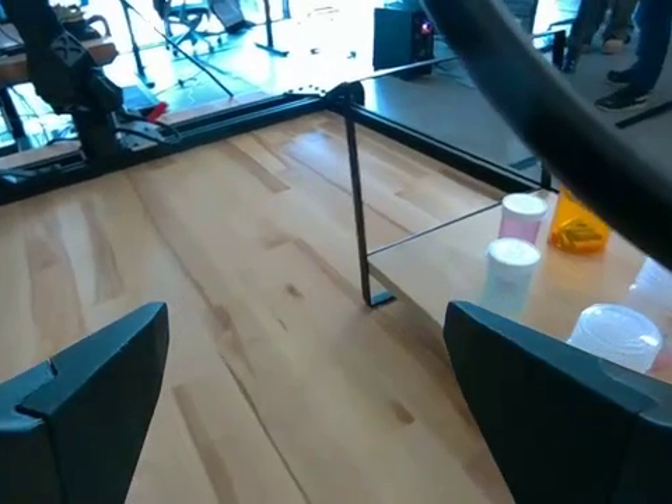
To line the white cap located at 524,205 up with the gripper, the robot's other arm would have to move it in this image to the left.
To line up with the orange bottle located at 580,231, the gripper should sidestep right.
